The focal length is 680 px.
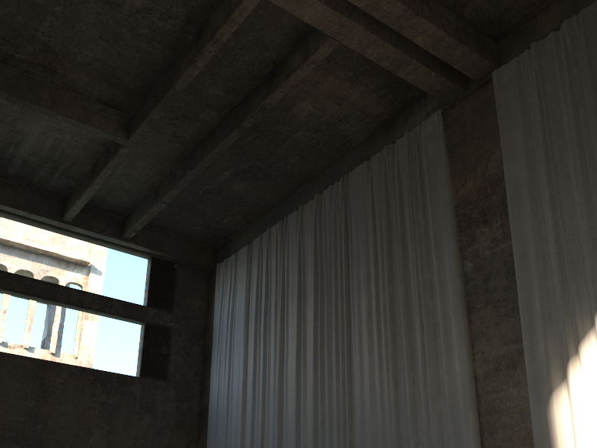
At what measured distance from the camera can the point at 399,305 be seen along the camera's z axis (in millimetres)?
11198

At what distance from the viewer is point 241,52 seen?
11.8 m

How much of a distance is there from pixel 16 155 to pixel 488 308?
33.2 ft

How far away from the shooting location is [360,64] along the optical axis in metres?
11.9

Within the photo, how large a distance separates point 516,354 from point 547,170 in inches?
102

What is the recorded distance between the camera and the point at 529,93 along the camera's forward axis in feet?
33.6

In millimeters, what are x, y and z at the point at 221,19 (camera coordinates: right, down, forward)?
(-1153, -3026, 10652)

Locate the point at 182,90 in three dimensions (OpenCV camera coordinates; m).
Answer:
(-1.93, -2.20, 11.76)

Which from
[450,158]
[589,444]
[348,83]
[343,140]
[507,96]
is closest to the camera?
[589,444]

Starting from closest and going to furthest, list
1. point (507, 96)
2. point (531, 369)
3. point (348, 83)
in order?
1. point (531, 369)
2. point (507, 96)
3. point (348, 83)

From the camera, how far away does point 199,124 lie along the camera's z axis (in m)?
13.4

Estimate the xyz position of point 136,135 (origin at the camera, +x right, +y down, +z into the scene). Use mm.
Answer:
(-2976, -1608, 12835)

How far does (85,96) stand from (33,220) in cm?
384

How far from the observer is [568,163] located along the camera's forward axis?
9298mm

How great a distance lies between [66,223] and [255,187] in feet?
14.5

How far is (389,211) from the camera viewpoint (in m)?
12.2

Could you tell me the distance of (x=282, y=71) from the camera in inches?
462

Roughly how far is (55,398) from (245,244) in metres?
5.62

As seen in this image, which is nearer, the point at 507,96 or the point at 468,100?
the point at 507,96

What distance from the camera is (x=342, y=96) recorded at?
41.6 feet

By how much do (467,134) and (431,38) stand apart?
1.67 meters

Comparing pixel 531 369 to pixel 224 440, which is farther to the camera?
pixel 224 440

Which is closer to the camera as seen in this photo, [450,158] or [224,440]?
[450,158]
